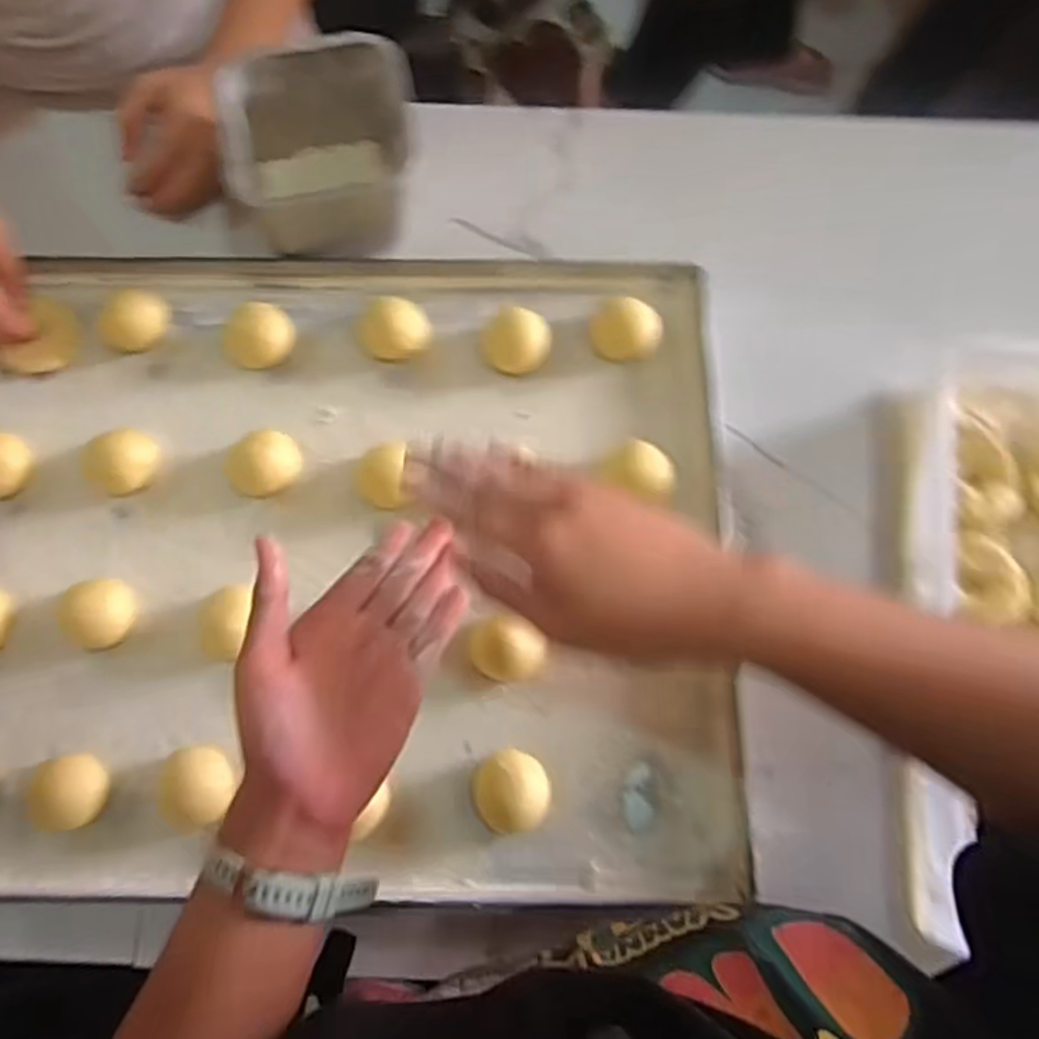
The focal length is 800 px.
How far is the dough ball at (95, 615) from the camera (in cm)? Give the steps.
Edges: (61, 612), (139, 612)
True span ≈ 4.8 cm
Span in the image = 139 − 61 = 78 px
Depth = focal length × true span / span in the image = 800 × 4.8 / 78 = 49.2 cm
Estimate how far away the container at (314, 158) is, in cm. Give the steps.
Edges: (320, 36), (318, 258)
True span ≈ 15.3 cm
Span in the image = √((320 − 318)² + (258 − 36)²) = 222 px
Depth = focal length × true span / span in the image = 800 × 15.3 / 222 = 55.1 cm
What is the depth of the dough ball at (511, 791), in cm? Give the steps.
Edges: (507, 747), (507, 835)
True span ≈ 5.2 cm
Span in the image = 835 − 747 = 88 px
Depth = focal length × true span / span in the image = 800 × 5.2 / 88 = 47.3 cm
